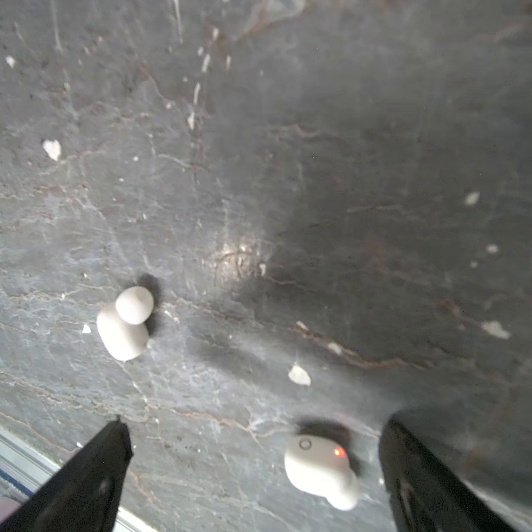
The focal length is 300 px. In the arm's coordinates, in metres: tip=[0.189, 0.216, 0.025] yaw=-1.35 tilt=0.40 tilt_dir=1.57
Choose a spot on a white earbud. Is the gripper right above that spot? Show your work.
White earbud: at (320, 473)
Where the gripper would land: (270, 397)
Error right in the picture ≈ 0.022 m
Error up in the picture ≈ -0.012 m
Picture right, in the arm's axes = (cos(yaw), sin(yaw)) = (cos(-1.35), sin(-1.35)) = (0.219, -0.976)
Picture up, in the arm's axes = (-sin(yaw), cos(yaw)) = (0.976, 0.219)
Move = error right * picture right + error up * picture up = 0.022 * (0.219, -0.976) + (-0.012) * (0.976, 0.219) = (-0.007, -0.024) m
Target = tip + move = (0.189, 0.216) + (-0.007, -0.024) = (0.182, 0.192) m
Distance to move = sqrt((-0.007)^2 + (-0.024)^2) = 0.025 m
Lined up (within 0.02 m)? 0.025 >= 0.02, so no
